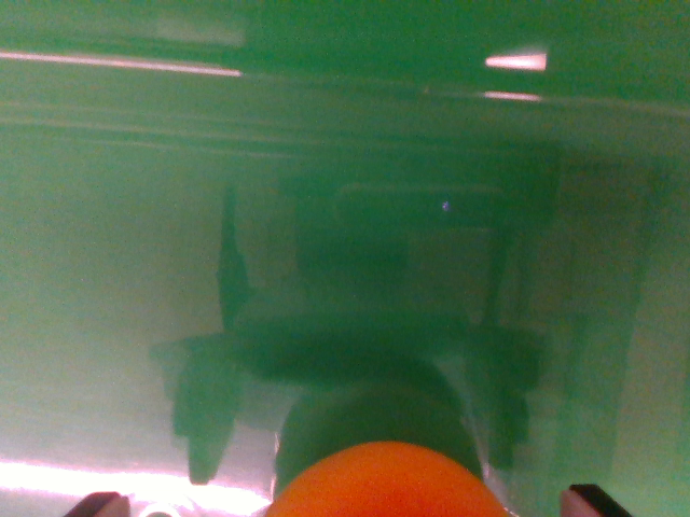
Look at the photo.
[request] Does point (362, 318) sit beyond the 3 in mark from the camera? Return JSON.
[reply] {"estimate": true}
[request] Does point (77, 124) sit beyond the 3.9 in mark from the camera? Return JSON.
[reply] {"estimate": true}
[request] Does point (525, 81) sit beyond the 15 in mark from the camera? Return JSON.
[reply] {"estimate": false}
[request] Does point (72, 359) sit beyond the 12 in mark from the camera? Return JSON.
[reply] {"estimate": false}
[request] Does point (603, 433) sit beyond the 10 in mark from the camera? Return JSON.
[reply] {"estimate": false}
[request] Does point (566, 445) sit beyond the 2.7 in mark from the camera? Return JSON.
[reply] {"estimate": true}
